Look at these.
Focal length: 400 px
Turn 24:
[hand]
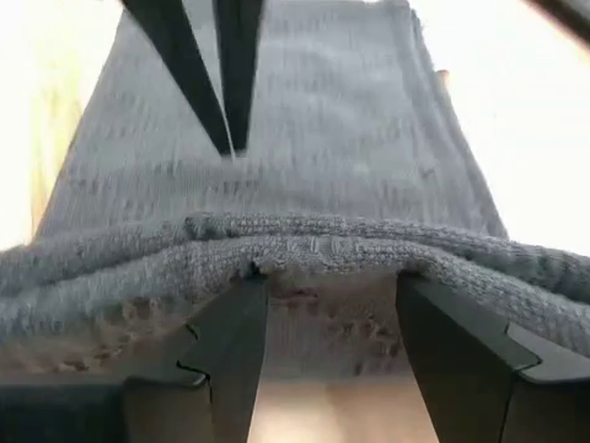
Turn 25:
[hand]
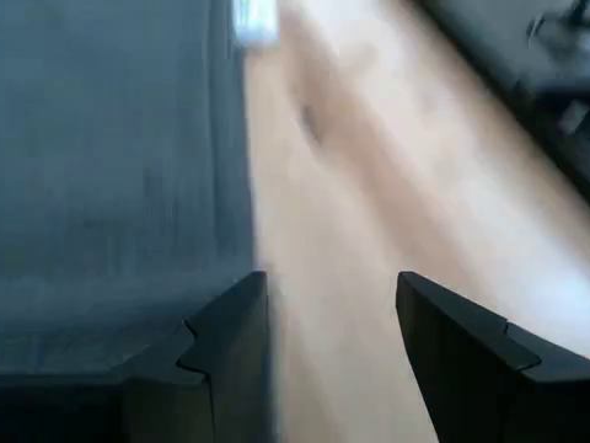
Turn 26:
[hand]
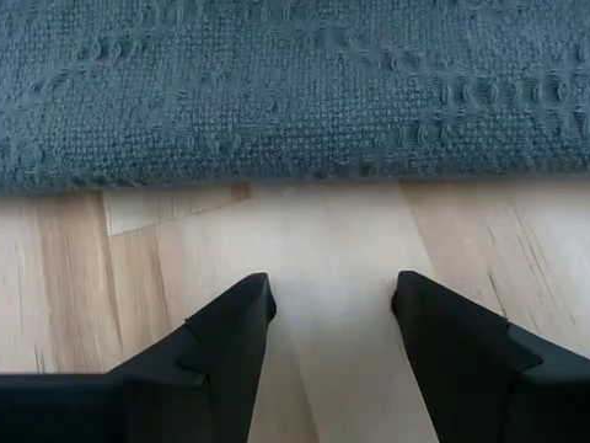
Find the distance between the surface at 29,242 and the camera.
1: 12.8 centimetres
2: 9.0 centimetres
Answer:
1: 12.8 centimetres
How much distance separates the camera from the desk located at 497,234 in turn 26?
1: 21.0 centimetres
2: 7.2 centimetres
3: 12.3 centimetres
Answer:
3: 12.3 centimetres
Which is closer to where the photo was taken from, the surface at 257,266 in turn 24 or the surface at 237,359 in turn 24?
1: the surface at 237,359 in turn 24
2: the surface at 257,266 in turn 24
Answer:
1: the surface at 237,359 in turn 24
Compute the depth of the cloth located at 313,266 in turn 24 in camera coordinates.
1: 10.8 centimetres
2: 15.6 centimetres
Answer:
1: 10.8 centimetres
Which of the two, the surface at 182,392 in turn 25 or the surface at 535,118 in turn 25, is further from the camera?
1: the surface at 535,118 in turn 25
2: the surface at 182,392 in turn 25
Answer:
1: the surface at 535,118 in turn 25
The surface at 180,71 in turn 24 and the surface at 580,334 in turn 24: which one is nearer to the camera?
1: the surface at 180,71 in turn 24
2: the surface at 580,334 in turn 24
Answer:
2: the surface at 580,334 in turn 24
